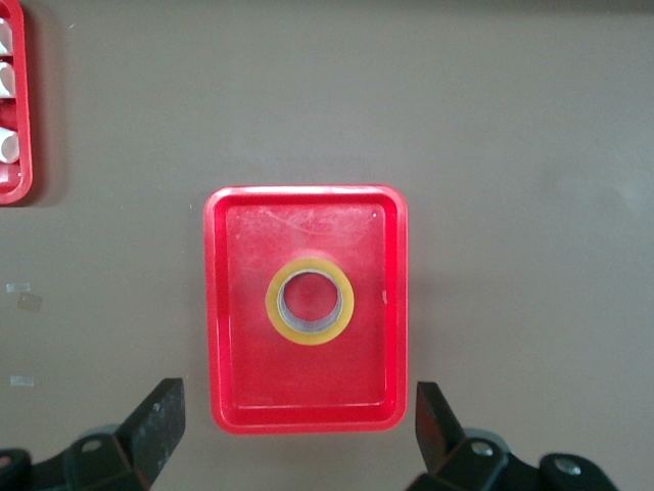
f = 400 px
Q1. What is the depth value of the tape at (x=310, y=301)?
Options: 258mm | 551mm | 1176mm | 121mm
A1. 551mm

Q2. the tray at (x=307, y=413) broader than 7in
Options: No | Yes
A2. Yes

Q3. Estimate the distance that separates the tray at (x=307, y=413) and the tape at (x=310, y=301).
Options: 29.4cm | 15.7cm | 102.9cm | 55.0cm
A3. 15.7cm

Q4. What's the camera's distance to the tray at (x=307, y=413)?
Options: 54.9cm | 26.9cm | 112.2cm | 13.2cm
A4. 54.9cm

